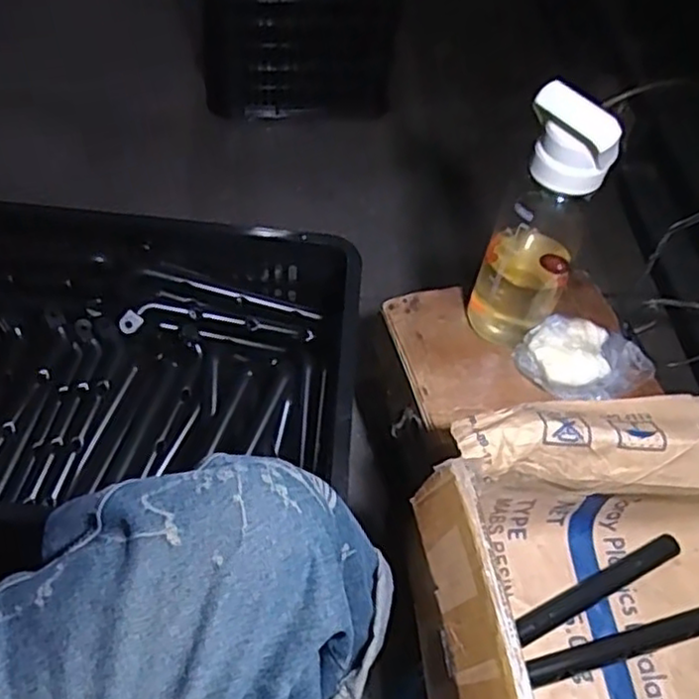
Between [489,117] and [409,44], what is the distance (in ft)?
0.691

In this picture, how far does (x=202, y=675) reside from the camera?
15.73 inches

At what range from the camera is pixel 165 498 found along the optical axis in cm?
43.2

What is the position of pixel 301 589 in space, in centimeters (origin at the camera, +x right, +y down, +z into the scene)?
(-3.0, 14.9, 43.1)

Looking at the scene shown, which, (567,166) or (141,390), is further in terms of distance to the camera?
(141,390)

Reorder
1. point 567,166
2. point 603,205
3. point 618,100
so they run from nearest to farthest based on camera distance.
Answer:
point 567,166
point 618,100
point 603,205

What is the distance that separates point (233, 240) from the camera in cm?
78.1

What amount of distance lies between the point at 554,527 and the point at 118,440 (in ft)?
1.463

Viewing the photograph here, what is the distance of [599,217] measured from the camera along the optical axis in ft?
4.292

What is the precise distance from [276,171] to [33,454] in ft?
2.923

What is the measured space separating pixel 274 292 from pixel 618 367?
0.387 m

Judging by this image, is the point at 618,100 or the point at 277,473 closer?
the point at 277,473

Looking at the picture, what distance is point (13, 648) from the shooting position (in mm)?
405

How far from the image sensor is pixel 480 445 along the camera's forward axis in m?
0.570

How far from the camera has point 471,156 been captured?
1.432 m

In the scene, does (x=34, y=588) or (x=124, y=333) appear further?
(x=124, y=333)

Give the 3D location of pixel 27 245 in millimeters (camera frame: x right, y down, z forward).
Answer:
(-355, -114, 770)

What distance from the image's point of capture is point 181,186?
1.436 meters

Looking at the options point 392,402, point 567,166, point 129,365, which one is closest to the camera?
point 567,166

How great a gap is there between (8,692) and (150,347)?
0.431 metres

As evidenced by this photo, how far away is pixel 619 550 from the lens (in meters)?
0.669

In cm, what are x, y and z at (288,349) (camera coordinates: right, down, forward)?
(-7.2, 0.0, 81.8)

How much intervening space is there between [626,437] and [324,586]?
296mm
